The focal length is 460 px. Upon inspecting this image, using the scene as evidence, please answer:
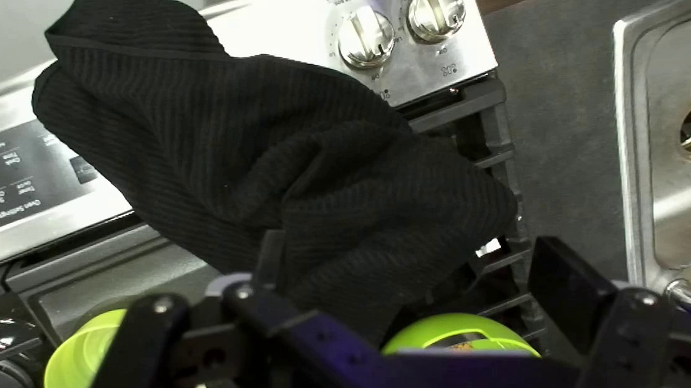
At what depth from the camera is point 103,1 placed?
1.230 feet

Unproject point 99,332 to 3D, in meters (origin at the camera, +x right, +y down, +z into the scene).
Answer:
(-0.228, 0.129, 0.413)

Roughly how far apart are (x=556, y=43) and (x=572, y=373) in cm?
56.7

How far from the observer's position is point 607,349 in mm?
90

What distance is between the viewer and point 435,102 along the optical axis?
46.3 centimetres

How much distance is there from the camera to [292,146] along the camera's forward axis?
394 mm

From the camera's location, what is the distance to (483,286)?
536 mm

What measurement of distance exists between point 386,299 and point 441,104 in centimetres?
20.0

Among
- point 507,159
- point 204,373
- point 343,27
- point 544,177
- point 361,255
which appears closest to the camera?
point 204,373

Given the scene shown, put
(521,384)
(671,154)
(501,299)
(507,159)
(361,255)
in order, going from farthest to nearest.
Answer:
(671,154) > (501,299) > (507,159) > (361,255) > (521,384)

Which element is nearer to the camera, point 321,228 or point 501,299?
point 321,228

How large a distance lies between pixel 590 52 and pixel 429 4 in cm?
27.7

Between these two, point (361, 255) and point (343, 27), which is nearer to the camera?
point (361, 255)

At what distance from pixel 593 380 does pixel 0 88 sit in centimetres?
48.2

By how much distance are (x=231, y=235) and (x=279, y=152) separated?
86 mm

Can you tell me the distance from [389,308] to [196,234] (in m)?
0.19

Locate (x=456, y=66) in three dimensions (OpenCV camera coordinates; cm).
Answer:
(10.8, -12.5, 45.6)

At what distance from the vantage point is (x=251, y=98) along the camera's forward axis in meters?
0.40

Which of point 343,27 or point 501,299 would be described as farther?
point 501,299

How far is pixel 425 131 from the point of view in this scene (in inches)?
17.81

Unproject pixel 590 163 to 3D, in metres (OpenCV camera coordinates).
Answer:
(0.332, -0.041, 0.634)

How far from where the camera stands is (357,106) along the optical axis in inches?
16.51

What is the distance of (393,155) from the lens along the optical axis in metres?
0.41
